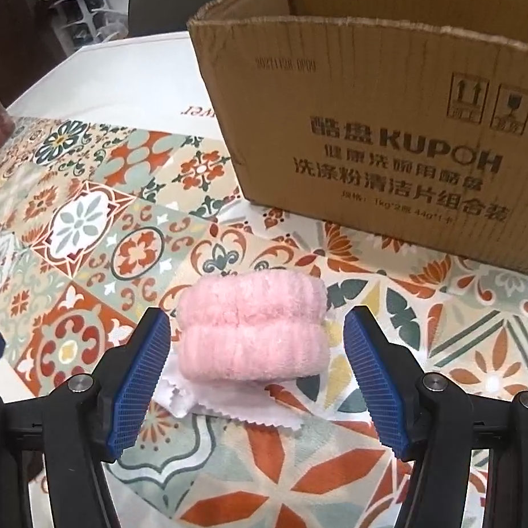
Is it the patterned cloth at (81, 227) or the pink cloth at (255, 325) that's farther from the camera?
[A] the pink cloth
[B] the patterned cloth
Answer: B
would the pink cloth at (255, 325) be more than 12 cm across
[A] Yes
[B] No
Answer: B
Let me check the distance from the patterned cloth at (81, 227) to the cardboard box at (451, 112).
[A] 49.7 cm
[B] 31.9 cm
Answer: B
